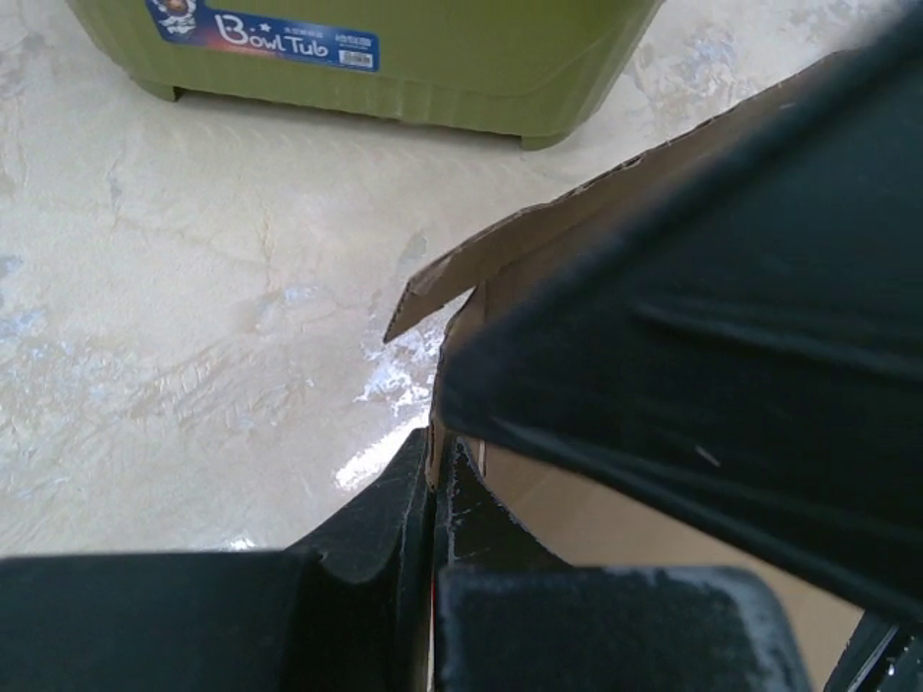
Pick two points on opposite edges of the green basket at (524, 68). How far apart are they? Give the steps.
Actual span ≈ 30.0 cm
Edges: (130, 74), (617, 74)
Span in pixels = 617 - 130 = 487 px
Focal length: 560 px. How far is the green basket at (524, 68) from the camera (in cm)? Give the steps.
Depth = focal length × actual span / span in pixels = 560 × 30.0 / 487 = 34.5 cm
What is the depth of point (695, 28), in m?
0.473
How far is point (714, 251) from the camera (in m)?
0.064
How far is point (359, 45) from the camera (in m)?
0.304
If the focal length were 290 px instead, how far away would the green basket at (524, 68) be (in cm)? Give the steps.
Depth = focal length × actual span / span in pixels = 290 × 30.0 / 487 = 17.9 cm
